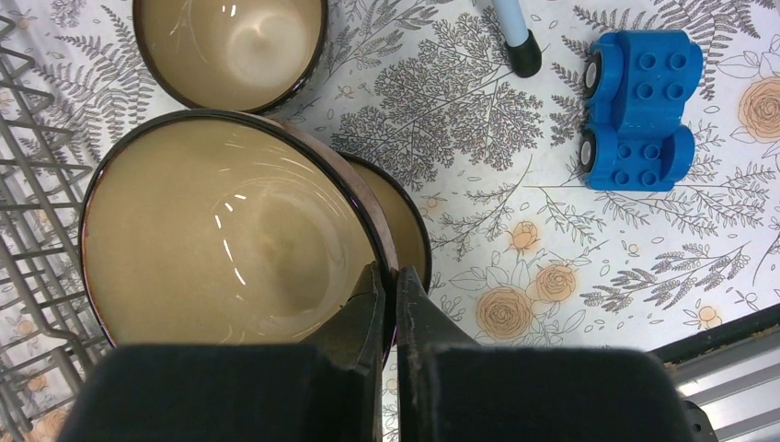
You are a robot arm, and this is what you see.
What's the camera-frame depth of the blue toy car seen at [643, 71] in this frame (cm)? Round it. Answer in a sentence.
The depth of the blue toy car seen at [643, 71] is 22 cm.
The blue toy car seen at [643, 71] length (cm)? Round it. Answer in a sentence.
The longest side of the blue toy car seen at [643, 71] is approximately 9 cm.
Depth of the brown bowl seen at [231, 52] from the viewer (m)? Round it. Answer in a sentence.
The brown bowl seen at [231, 52] sits 0.27 m from the camera.
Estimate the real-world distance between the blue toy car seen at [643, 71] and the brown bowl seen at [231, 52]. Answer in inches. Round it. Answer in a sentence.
The blue toy car seen at [643, 71] and the brown bowl seen at [231, 52] sit about 10 in from each other.
